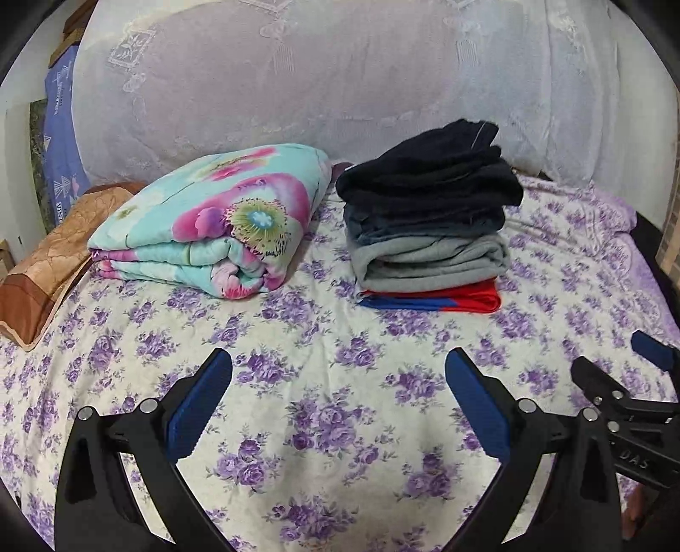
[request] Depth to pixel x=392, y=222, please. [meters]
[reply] 0.304
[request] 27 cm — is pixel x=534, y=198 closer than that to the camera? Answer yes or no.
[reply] No.
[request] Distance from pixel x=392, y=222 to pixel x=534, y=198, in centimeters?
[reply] 48.0
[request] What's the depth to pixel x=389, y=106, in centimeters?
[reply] 52.0
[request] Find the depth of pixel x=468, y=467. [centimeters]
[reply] 16.8
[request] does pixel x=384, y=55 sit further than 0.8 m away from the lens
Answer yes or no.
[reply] No.
